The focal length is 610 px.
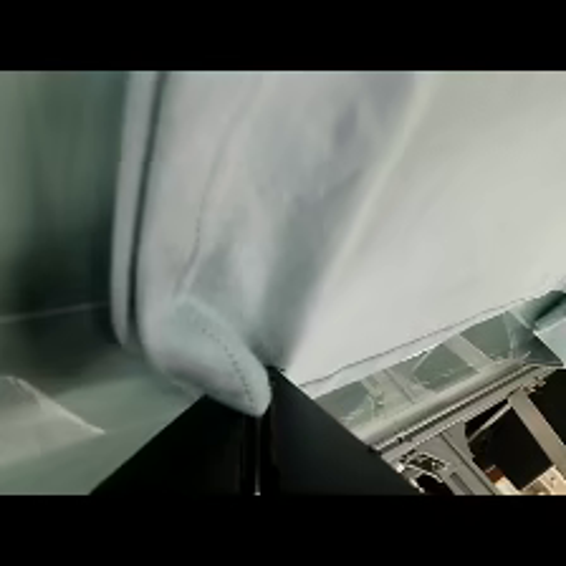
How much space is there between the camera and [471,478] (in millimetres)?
482
